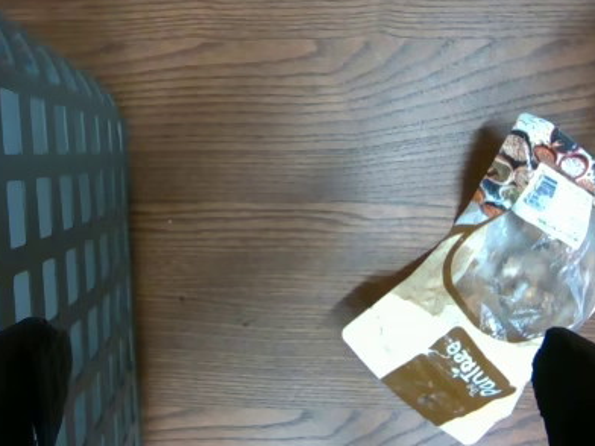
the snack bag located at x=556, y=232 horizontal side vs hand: right
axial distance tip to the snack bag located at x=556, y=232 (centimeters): 20
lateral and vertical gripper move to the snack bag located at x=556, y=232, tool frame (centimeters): 17 right, 11 down
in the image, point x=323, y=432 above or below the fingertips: below
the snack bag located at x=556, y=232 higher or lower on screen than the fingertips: higher
